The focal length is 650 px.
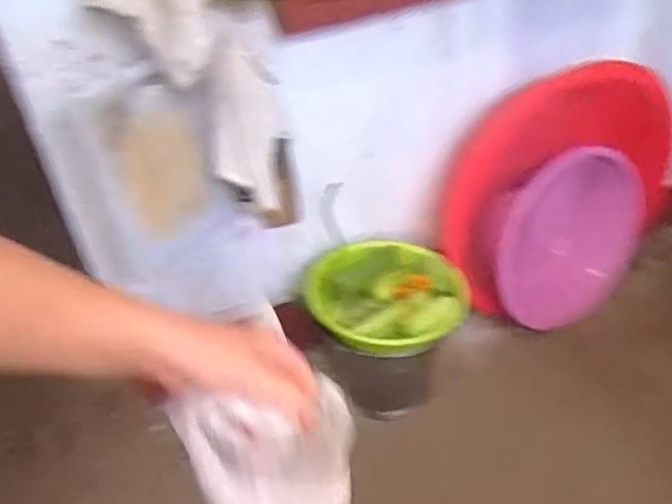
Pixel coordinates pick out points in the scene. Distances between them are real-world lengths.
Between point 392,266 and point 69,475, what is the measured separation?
891 mm

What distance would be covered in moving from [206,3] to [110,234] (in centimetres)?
50.6

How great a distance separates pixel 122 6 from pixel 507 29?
34.55 inches

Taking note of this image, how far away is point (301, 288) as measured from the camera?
1505 millimetres

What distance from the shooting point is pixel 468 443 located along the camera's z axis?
1.482m

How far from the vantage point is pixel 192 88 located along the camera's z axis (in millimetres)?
1134

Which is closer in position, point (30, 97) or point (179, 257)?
point (30, 97)

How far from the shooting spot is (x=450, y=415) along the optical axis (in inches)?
61.10

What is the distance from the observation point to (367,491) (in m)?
1.401

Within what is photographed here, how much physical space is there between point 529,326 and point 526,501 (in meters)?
0.475

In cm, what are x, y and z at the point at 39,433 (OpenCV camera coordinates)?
(-73.3, 44.9, 158.5)

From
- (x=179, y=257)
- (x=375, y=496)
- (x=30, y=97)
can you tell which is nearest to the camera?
(x=30, y=97)

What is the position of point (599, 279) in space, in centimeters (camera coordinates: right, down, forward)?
(68.9, 7.3, 170.7)

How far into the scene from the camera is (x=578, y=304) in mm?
1713

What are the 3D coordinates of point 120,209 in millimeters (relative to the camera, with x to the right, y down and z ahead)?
(-414, -81, 1235)

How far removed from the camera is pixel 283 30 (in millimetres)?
1185

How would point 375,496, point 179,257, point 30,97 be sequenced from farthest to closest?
point 179,257
point 375,496
point 30,97

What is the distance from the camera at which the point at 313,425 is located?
43.9 centimetres

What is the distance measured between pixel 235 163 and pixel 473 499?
0.874m

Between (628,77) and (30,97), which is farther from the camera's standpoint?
(628,77)

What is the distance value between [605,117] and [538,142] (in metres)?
0.162

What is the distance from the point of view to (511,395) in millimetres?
1577
